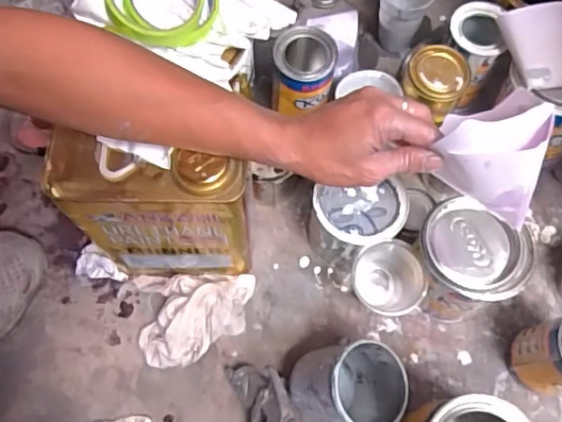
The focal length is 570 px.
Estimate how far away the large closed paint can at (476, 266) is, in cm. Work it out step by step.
Edge pixels: (461, 195), (461, 319)
True size ≈ 13.4 cm
Size in pixels = 319 - 195 = 124 px
Depth = focal length × true size / size in pixels = 570 × 13.4 / 124 = 61.6 cm
